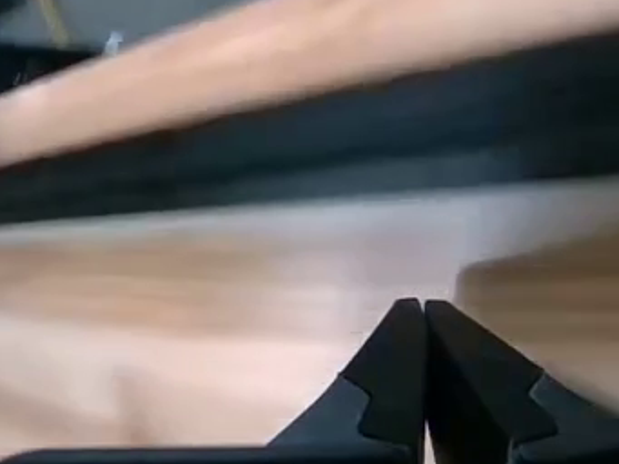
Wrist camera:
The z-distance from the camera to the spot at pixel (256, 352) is 0.15 m.
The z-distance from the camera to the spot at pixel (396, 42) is 0.10 m.
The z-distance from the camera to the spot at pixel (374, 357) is 0.08 m.
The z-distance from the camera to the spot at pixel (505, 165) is 0.10 m.
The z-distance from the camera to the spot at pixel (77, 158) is 0.17 m.
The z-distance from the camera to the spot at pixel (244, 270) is 0.14 m.
